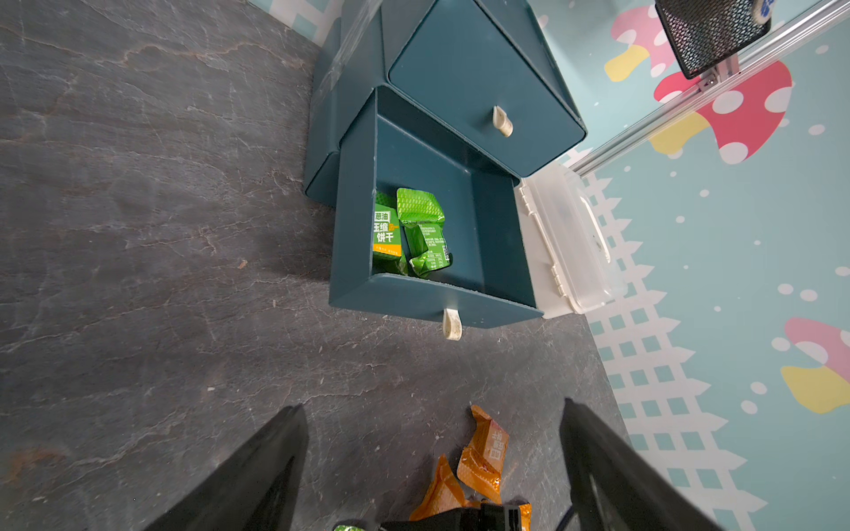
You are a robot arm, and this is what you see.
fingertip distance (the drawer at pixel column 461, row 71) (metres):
0.211
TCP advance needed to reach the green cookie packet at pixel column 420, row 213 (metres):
0.201
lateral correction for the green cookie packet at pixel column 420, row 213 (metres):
left 0.007
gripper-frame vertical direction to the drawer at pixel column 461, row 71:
up
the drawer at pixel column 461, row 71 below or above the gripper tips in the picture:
above
